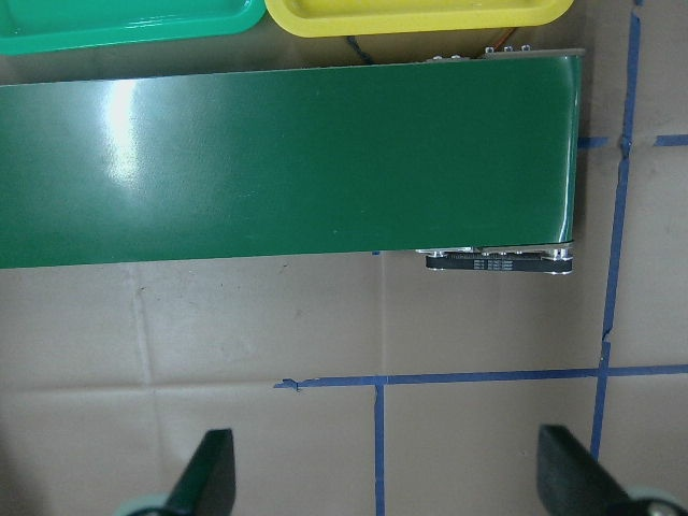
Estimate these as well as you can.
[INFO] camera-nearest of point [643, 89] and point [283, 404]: Point [643, 89]
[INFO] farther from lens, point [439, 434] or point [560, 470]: Point [439, 434]
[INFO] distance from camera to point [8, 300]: 0.50 m
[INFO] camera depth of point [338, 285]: 0.50 m
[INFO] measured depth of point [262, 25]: 0.44 m
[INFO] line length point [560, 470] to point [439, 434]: 0.44 m
